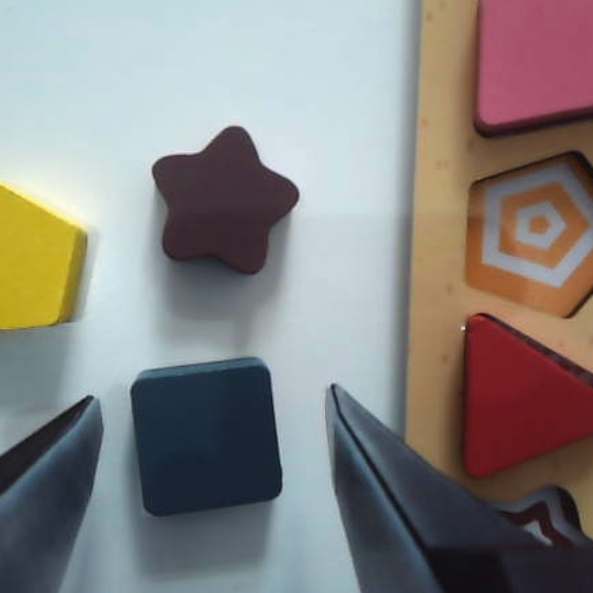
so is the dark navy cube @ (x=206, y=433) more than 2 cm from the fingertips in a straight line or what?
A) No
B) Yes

A) No

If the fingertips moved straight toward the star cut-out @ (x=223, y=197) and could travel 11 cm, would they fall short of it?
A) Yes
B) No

B) No

